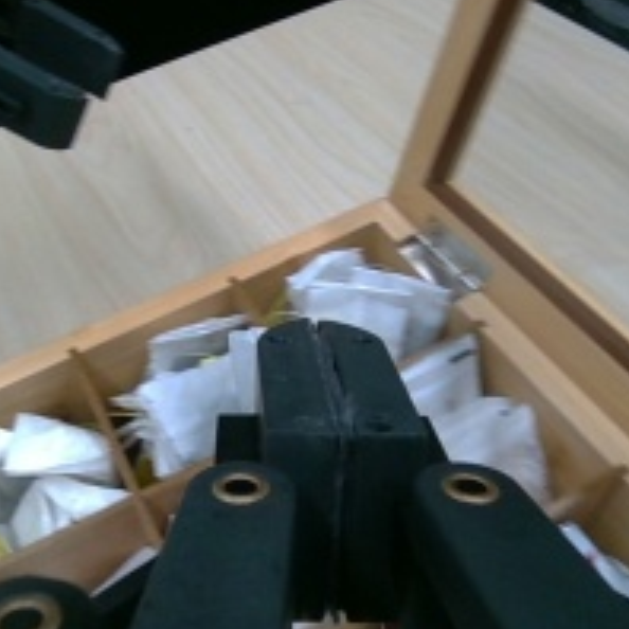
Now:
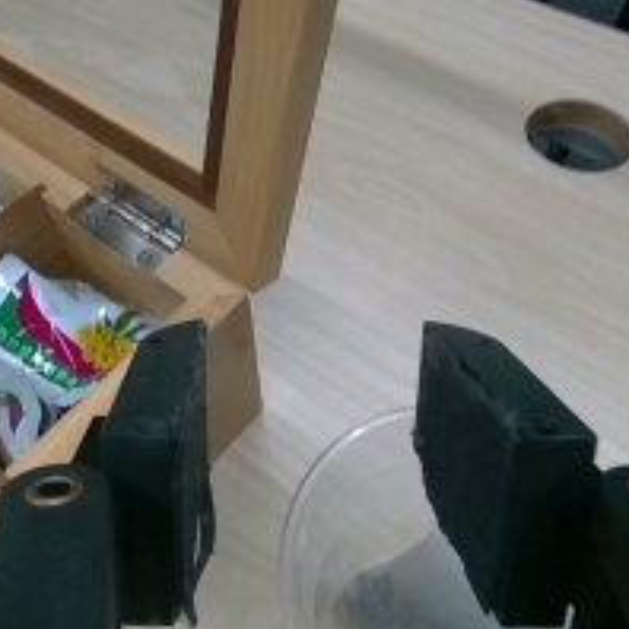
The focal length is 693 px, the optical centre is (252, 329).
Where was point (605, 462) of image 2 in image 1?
out of view
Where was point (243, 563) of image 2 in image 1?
out of view
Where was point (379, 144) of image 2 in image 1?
out of view
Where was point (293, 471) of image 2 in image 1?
out of view
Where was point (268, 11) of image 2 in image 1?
out of view
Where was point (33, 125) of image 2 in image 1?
[619, 395]
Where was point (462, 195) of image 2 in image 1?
out of view
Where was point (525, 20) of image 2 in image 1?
out of view
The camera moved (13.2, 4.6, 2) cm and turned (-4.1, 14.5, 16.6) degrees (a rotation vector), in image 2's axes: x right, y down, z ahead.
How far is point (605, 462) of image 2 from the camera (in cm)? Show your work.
In image 1: out of view, so can't triangulate
Estimated depth ≈ 23.7 cm
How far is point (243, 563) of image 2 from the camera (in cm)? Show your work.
In image 1: out of view, so can't triangulate
Estimated depth ≈ 22.7 cm
